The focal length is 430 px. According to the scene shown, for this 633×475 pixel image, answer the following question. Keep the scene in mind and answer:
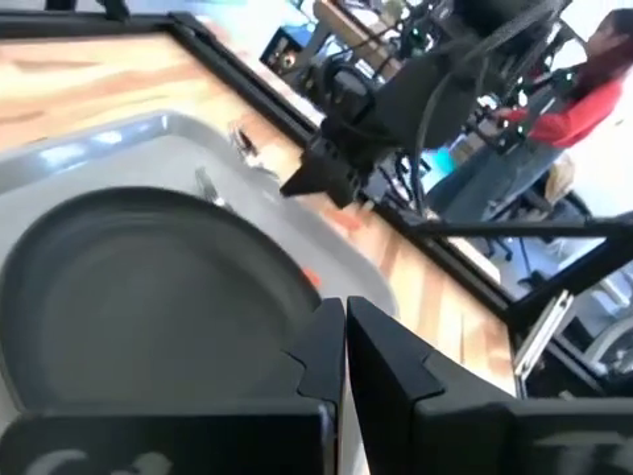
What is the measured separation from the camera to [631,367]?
73.7 centimetres

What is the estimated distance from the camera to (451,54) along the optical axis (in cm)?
30.1

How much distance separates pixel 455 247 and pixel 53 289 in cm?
62.7

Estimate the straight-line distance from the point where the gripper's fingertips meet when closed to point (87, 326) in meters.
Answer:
0.233

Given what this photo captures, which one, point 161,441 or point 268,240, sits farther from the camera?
point 268,240

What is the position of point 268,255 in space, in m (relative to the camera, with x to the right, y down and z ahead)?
(-0.047, 0.017, 0.413)

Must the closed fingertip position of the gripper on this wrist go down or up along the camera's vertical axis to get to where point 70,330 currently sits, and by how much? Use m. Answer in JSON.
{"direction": "down", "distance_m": 0.040}

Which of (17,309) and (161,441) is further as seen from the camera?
(17,309)

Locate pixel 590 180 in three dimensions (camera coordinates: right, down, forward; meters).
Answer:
(2.278, -0.477, 3.601)

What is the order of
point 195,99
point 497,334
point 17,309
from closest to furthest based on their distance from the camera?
point 17,309 → point 195,99 → point 497,334

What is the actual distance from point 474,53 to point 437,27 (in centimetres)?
6.7

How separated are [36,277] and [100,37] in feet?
1.267

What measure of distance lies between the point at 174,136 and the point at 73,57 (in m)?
0.137

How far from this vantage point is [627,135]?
3427 mm

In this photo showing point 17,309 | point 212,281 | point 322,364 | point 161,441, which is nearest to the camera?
point 161,441

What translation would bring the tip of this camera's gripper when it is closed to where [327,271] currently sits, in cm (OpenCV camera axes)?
(0.6, 1.9, 39.0)

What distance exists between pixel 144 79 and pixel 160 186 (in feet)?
0.623

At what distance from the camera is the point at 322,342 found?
0.257 ft

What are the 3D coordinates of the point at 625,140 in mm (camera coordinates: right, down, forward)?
(2458, -770, 3443)

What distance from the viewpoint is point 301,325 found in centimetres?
38.5

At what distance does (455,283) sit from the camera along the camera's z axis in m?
0.701

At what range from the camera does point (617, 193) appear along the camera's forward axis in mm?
3559

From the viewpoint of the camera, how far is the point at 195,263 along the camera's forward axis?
1.221 feet

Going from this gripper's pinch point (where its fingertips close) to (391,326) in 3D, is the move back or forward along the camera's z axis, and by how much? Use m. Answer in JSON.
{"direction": "back", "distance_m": 0.023}

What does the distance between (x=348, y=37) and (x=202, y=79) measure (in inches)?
51.45

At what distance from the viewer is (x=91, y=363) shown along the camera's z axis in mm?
263

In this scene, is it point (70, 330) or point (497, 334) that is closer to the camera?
point (70, 330)
